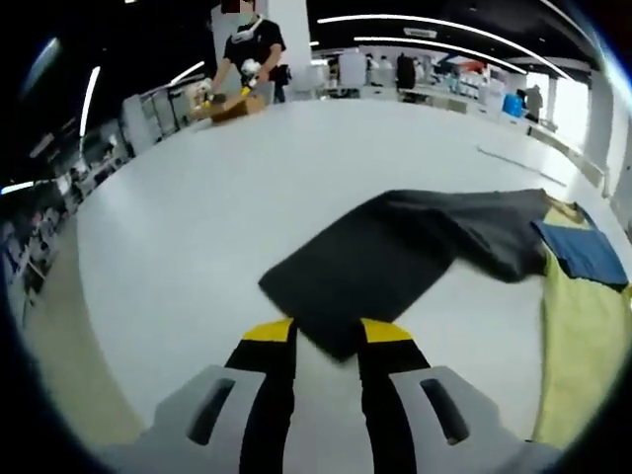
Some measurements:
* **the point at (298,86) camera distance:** 214 cm
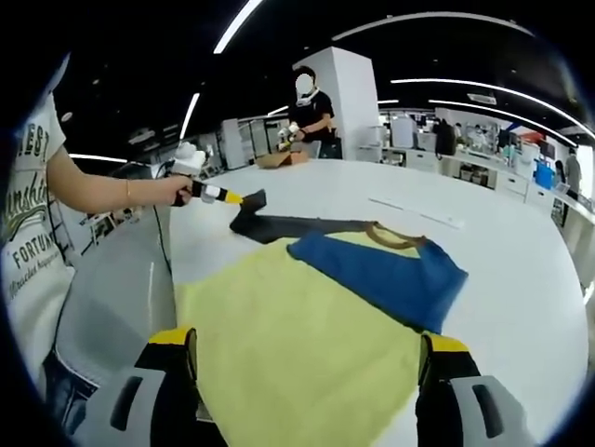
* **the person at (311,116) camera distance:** 143 cm
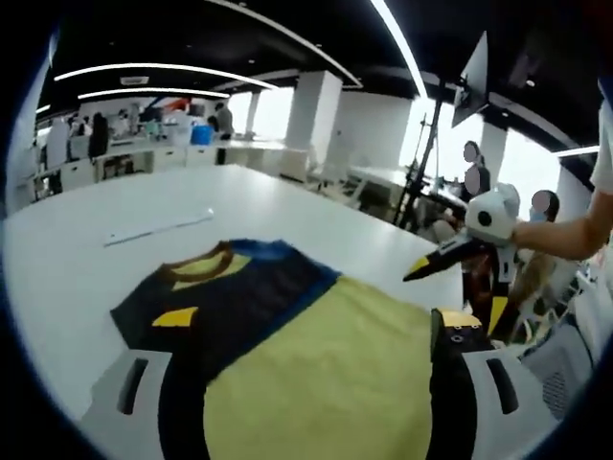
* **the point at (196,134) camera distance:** 202 cm
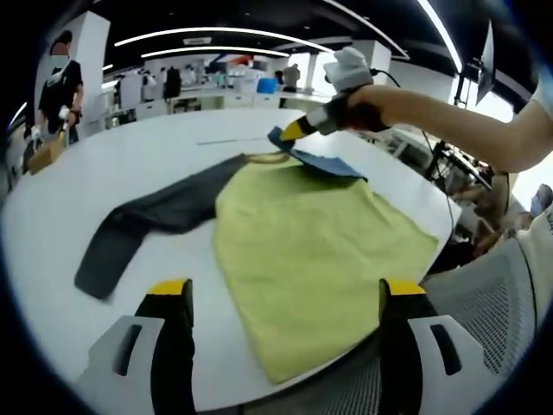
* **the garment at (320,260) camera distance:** 22 cm
